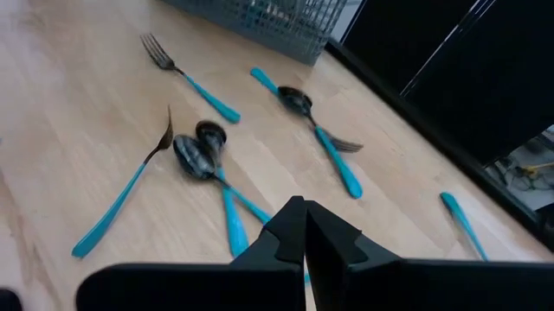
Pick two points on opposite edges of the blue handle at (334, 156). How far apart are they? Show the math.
True size ≈ 11.0 cm
Edges: (316, 126), (359, 196)
Size in the image = √((359 − 316)² + (196 − 126)²) = 82 px
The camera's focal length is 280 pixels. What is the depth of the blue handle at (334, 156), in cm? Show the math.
Depth = focal length × true size / size in the image = 280 × 11.0 / 82 = 37.6 cm
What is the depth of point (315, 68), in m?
0.482
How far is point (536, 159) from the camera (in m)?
2.111
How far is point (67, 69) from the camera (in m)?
0.327
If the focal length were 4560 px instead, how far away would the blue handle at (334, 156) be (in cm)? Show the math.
Depth = focal length × true size / size in the image = 4560 × 11.0 / 82 = 611.7 cm
